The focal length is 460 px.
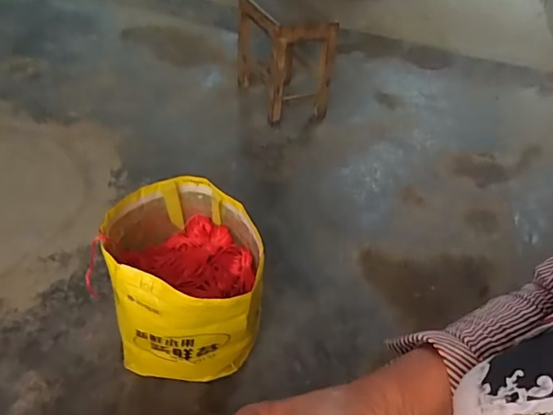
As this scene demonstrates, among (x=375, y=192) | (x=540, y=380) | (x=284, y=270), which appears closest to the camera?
(x=540, y=380)

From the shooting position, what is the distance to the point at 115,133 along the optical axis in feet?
4.505

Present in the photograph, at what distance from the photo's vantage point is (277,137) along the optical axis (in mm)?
1342

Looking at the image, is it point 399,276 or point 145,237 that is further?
point 399,276

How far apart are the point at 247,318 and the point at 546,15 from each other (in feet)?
6.551

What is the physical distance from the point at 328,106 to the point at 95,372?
3.213 ft

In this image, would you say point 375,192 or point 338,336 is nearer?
point 338,336

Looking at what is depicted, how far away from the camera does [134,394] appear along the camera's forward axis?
770mm

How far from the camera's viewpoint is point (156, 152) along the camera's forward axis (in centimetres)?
118.9

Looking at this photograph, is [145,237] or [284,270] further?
[284,270]

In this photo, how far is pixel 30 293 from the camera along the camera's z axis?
89.5cm

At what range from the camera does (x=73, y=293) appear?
35.89 inches

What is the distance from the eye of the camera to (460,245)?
106.4 centimetres

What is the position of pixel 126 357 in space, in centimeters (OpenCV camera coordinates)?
(-25.5, 25.5, 79.5)

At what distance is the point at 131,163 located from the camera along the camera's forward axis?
47.57 inches

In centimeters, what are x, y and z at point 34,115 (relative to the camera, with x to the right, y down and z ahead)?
(-67.8, -25.9, 134.5)

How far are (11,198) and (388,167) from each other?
3.124 ft

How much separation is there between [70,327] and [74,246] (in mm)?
193

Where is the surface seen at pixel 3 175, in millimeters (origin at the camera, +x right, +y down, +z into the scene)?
(-643, -75, 1129)

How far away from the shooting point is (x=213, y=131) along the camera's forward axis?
4.316 feet

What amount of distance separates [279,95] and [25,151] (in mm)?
657

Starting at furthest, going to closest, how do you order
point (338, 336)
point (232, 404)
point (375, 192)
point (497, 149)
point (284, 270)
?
1. point (497, 149)
2. point (375, 192)
3. point (284, 270)
4. point (338, 336)
5. point (232, 404)

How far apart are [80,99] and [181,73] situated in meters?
0.314
